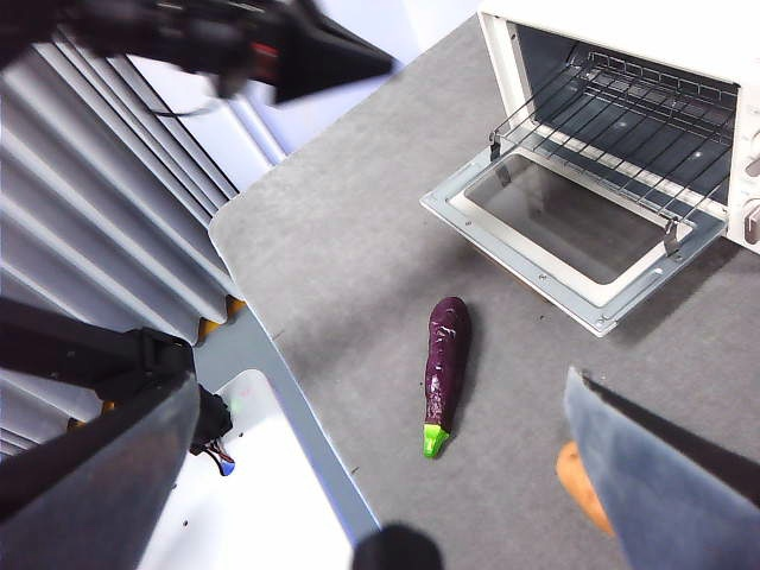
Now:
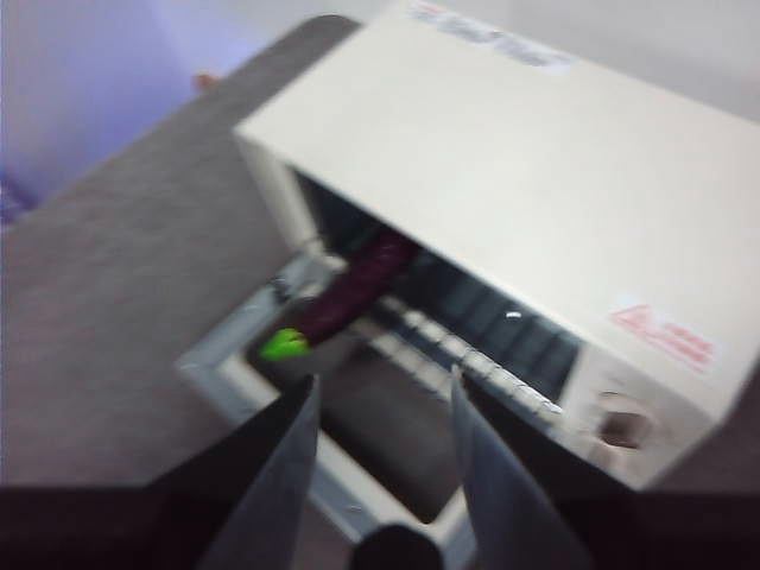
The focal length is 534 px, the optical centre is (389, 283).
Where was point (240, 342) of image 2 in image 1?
[465, 185]
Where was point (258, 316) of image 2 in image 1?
[478, 169]
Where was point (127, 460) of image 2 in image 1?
[386, 267]
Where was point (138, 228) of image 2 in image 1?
[393, 132]
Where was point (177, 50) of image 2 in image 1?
[416, 36]
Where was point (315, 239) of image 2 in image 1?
[524, 104]
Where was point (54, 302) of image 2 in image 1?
[338, 181]
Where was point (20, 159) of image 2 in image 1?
[300, 133]
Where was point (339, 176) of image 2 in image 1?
[546, 17]
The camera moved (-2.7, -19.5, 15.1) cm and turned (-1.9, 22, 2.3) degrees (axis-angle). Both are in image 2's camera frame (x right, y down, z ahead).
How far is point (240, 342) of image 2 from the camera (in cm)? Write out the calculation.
Same point in image 1: (465, 185)
Lens distortion: small
With the camera's turn undone = (465, 185) rotated by (1.9, -22, -2.3) degrees = (252, 165)
Shift in y = 165 − 342 = -177 px
Pixels from centre = 165 − 283 = -118 px
Depth = (focal length × move down − pixels from centre × move ahead) / shift = (534 × (-19.5) − (-118) × 15.1) / (-177) = (-10413 − (-1781.8)) / (-177) = -8631.2 / (-177) = 48.8 cm
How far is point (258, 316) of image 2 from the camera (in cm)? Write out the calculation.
Same point in image 1: (478, 169)
Lens distortion: small
With the camera's turn undone = (478, 169) rotated by (1.9, -22, -2.3) degrees = (265, 149)
Shift in y = 149 − 316 = -167 px
Pixels from centre = 149 − 283 = -134 px
Depth = (focal length × move down − pixels from centre × move ahead) / shift = (534 × (-19.5) − (-134) × 15.1) / (-167) = (-10413 − (-2023.4)) / (-167) = -8389.6 / (-167) = 50.2 cm
